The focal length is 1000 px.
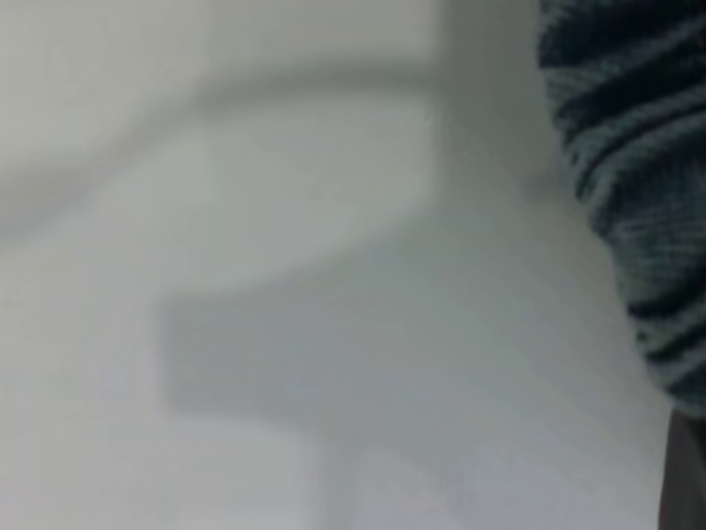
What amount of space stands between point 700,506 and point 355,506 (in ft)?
0.233

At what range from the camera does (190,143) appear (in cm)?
15.5

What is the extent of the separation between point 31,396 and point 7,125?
43 mm

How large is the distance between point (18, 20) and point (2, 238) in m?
0.033

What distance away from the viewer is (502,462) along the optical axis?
0.163m

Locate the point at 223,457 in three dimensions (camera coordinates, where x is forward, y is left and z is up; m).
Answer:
(0.165, 0.021, -0.031)

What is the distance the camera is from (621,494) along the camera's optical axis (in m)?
0.164

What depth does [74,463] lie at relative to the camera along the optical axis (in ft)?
0.542

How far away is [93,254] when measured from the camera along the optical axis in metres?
0.159

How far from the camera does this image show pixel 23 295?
0.160m

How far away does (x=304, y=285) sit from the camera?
15.8 cm

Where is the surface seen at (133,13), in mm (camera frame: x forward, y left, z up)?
(151, 33, 37)

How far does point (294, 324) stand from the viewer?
0.524 ft

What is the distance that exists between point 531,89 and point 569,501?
0.222ft

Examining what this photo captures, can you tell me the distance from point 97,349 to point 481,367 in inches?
2.41

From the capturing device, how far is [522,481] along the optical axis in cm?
16.4

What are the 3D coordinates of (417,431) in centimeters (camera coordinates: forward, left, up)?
(16.3, -1.1, -2.7)
